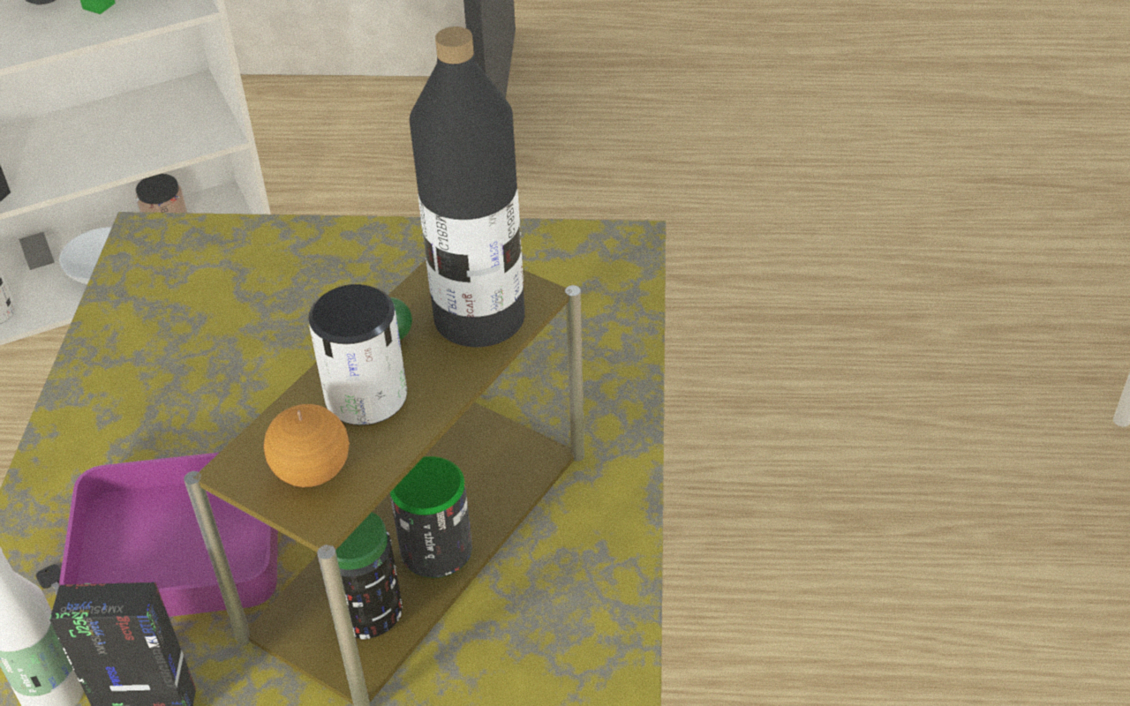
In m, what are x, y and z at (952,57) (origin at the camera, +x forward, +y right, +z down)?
(3.241, 0.868, -0.662)

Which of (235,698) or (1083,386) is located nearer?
(235,698)

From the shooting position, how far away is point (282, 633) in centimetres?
142.2

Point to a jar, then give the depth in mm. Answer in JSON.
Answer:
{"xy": [370, 578], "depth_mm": 1346}

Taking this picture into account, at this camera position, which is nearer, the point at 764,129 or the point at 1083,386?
the point at 1083,386

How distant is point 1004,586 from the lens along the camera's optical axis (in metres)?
2.229

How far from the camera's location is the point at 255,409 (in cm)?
164.9

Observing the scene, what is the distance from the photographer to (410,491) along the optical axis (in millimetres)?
1403

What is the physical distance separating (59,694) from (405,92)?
2.056 metres

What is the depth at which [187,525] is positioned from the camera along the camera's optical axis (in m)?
1.528

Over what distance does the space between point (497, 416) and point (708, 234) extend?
130.1cm

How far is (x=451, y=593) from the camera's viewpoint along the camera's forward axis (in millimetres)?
1451

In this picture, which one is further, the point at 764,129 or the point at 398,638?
the point at 764,129

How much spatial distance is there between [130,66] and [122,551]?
4.778 ft

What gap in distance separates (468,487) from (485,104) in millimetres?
499

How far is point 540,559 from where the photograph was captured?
148.9 centimetres

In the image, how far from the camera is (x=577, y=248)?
183.1cm

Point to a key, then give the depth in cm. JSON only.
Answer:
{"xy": [49, 577], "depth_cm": 148.4}

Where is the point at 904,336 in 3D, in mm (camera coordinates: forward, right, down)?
(2620, 615, -30)
